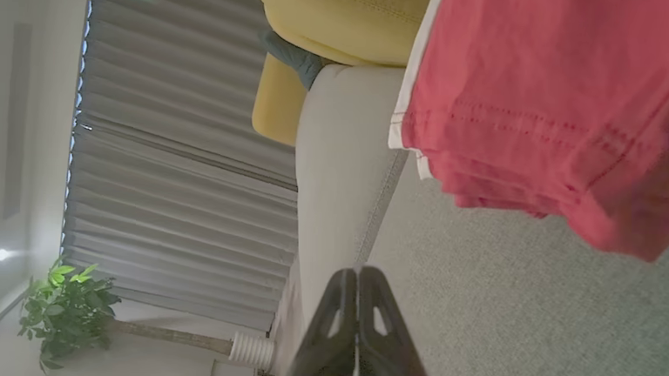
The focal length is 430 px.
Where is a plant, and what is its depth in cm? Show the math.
Pixel: (68, 316)
Opposite edges: (56, 368), (78, 273)
Apparent size = √((78 - 56)² + (368 - 273)²) = 98 px
Physical size ≈ 71.8 cm
Depth = focal length × physical size / apparent size = 430 × 71.8 / 98 = 315.0 cm
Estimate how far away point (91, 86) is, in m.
3.427
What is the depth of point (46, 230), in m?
3.768
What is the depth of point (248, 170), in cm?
381.2
